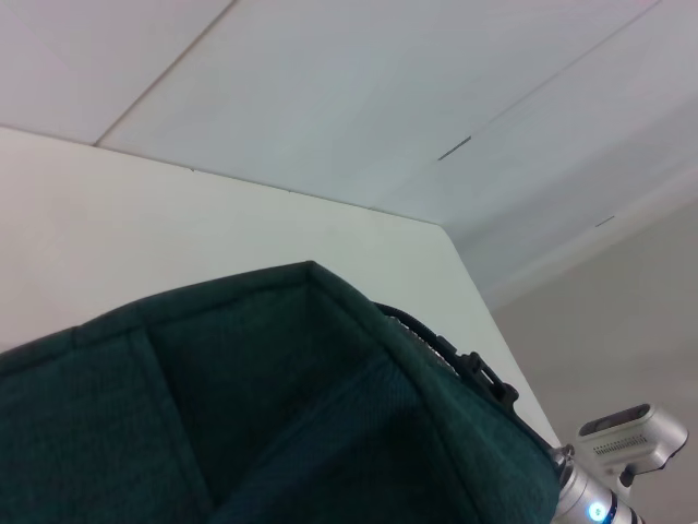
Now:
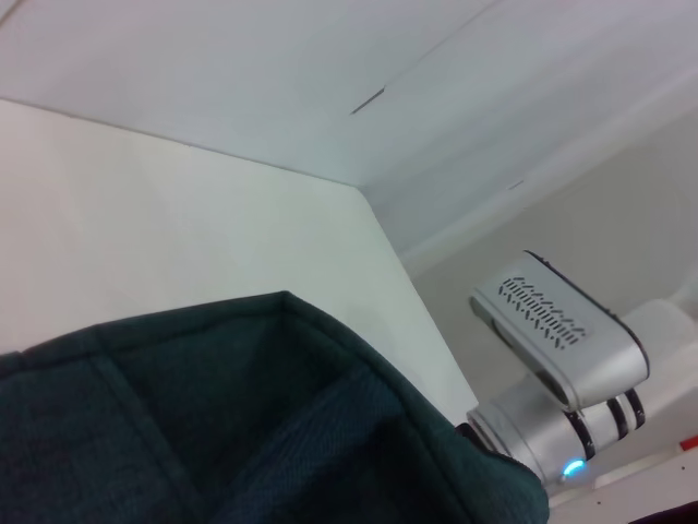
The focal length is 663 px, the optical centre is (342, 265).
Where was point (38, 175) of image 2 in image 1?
[167, 222]
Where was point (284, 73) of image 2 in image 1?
[378, 127]
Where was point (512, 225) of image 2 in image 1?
[595, 262]
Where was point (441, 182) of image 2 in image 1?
[523, 221]
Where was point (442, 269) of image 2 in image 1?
[521, 303]
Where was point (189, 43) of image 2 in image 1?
[297, 104]
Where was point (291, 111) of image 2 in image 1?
[383, 159]
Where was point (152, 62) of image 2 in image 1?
[264, 122]
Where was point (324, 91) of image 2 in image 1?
[414, 140]
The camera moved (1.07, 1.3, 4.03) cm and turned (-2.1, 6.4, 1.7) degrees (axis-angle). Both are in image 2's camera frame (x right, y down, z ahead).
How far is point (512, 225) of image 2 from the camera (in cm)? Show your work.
In image 1: (595, 262)
Lens distortion: small
Without the rotation = (595, 262) rotated by (2.1, -6.4, -1.7) degrees = (513, 232)
Parallax in y = 232 - 225 = 7 px, too small to triangulate
Depth by eye ≈ 154.6 cm
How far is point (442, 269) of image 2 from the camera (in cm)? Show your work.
In image 1: (521, 303)
Lens distortion: small
Without the rotation = (521, 303) rotated by (2.1, -6.4, -1.7) degrees = (444, 274)
Parallax in y = 274 - 269 = 5 px, too small to triangulate
Depth by eye ≈ 160.7 cm
